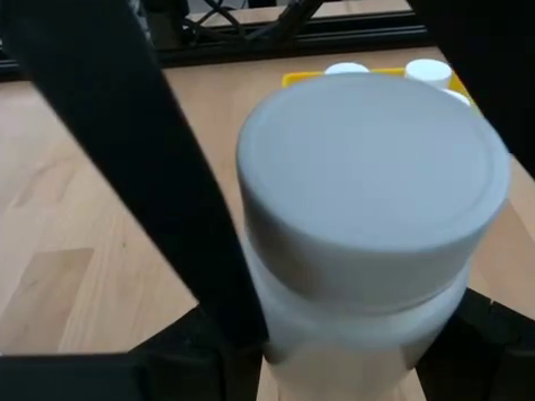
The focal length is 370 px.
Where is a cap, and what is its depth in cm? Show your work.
Pixel: (429, 71)
Endpoints: (407, 64), (451, 78)
Span in the image = sqrt((451 - 407)^2 + (78 - 64)^2) = 46 px
Physical span: about 3.8 cm
Depth = focal length * physical span / span in the image = 370 * 3.8 / 46 = 30.6 cm
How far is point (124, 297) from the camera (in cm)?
25.0
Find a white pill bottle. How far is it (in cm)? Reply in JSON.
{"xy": [374, 172], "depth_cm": 4.6}
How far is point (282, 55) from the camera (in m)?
0.475
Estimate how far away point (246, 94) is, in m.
0.423
